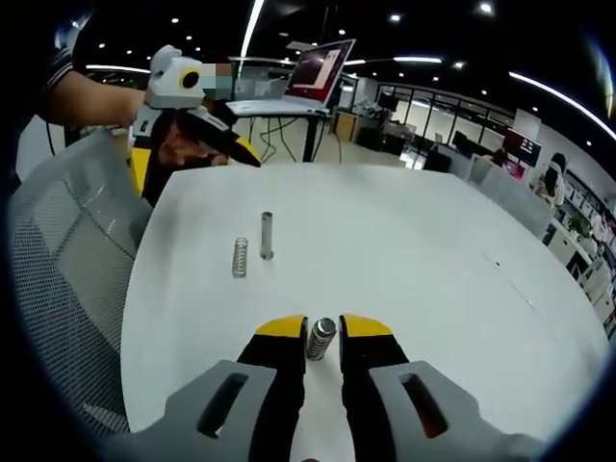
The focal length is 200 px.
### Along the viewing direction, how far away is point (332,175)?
Roughly 505 mm.

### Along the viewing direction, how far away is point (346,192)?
Roughly 428 mm.

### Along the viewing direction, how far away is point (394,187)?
Roughly 519 mm.

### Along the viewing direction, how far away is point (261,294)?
Roughly 196 mm.

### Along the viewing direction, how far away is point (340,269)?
Roughly 241 mm.

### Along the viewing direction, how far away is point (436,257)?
Roughly 287 mm.

